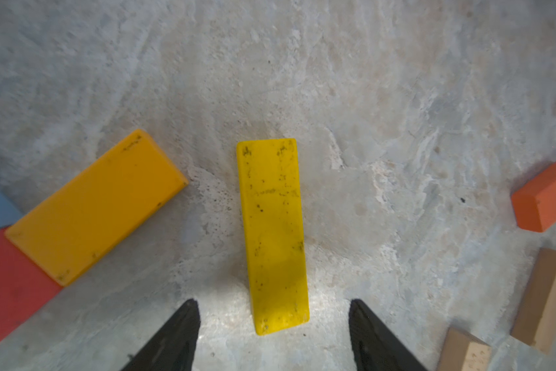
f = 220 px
1. Looking at the wrist feed, should the fingers be moved up or down to point at the yellow block at [89, 215]? Answer in a sentence.
Pointing the TCP at the yellow block at [89, 215] means moving it in the image up.
2. To line the hand up with the long orange block at [536, 195], how far left or right, and how far up or down? Roughly is fine. Answer in a sentence.
In its own frame, the gripper should go toward the long orange block at [536, 195] by 19 cm to the right and 1 cm up.
3. If I wanted my jaws lined up with the small red block at [23, 285], how far would I slide sideways? Roughly is fine. Answer in a sentence.
The arm's lateral step to align the jaws with the small red block at [23, 285] is 10 cm to the left.
4. Is the long orange block at [536, 195] still farther away than 11 cm along the line the tool tip is pointing? True or false?
False
5. Sideways, where's the yellow block at [89, 215] compared to the fingertips? Roughly is fine. Answer in a sentence.
The lateral move that lines the hand up with the yellow block at [89, 215] is 8 cm to the left.
6. From what the wrist cam shows, up or down to be dead-on the small red block at [23, 285]? Answer in a sentence.
As shown by the wrist cam, the gripper reaches the small red block at [23, 285] in aim by moving up.
